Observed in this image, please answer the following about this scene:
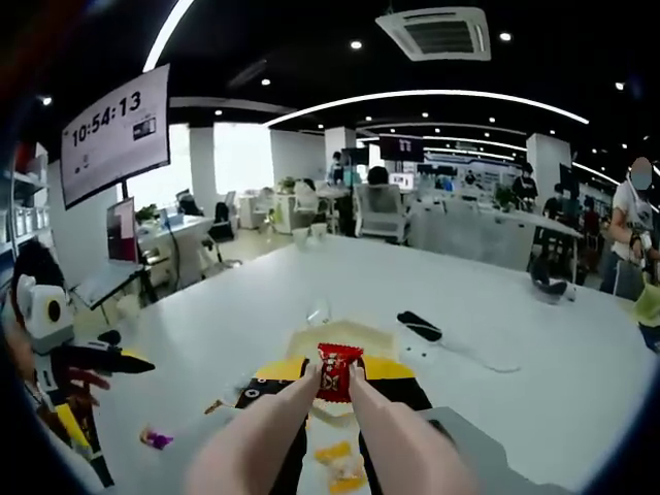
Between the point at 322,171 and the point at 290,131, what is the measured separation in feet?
5.551

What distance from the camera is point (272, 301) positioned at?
56.9 cm

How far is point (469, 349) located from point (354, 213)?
3828 mm

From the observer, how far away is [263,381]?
0.260ft

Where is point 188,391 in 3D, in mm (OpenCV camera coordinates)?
(-263, 244, 270)

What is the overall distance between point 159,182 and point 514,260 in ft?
17.212

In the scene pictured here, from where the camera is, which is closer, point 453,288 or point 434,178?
point 453,288

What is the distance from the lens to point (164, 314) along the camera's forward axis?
18.85 inches

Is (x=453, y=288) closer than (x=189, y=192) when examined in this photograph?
Yes

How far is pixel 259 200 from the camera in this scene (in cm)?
440.5

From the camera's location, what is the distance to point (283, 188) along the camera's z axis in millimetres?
4087

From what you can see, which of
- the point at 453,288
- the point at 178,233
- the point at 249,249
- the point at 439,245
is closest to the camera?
the point at 453,288

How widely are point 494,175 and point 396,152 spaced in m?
4.033

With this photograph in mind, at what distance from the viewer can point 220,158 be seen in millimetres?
4222

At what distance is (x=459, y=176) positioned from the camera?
16.248 ft

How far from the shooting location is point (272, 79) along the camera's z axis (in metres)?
2.825

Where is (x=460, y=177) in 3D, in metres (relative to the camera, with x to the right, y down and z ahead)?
(3.424, -2.126, 4.951)
